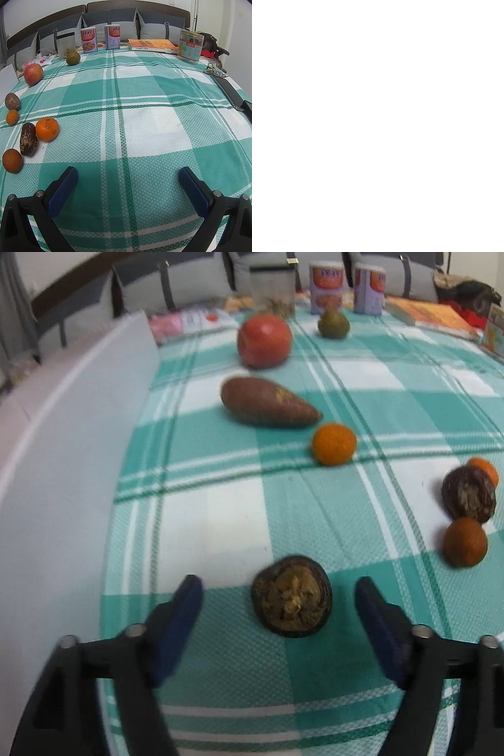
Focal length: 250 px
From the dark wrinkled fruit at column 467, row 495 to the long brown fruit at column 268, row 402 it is 0.16 meters.
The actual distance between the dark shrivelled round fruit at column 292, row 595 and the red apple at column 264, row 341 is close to 0.25 meters.
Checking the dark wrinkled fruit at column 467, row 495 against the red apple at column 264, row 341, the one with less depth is the dark wrinkled fruit.
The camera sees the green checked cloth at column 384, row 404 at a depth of 0.21 meters.
